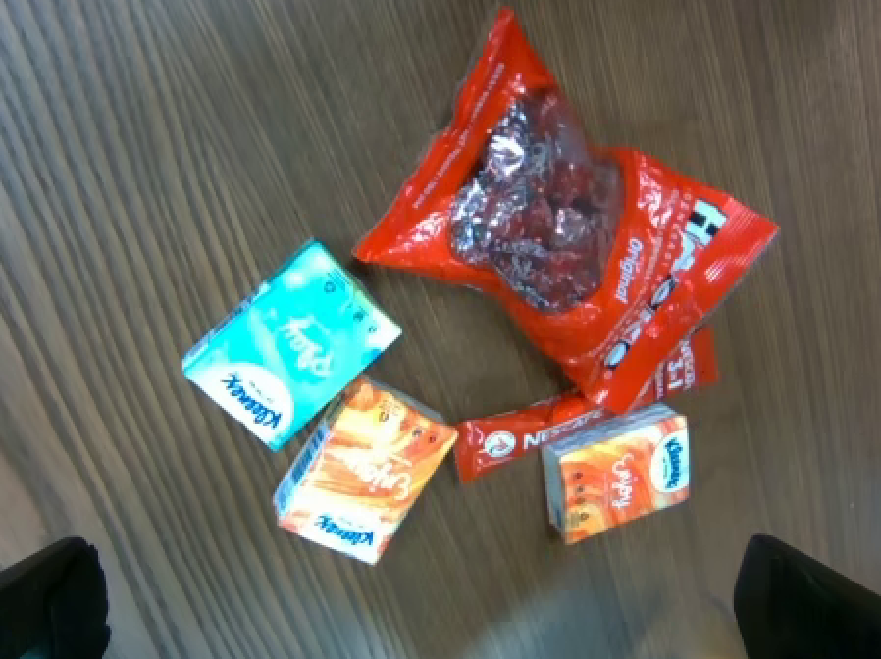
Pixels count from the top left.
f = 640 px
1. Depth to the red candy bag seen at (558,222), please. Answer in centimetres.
26.4 centimetres
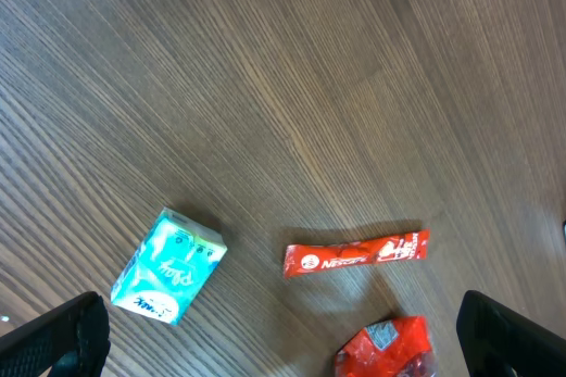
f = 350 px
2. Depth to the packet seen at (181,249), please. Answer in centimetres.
24.4 centimetres
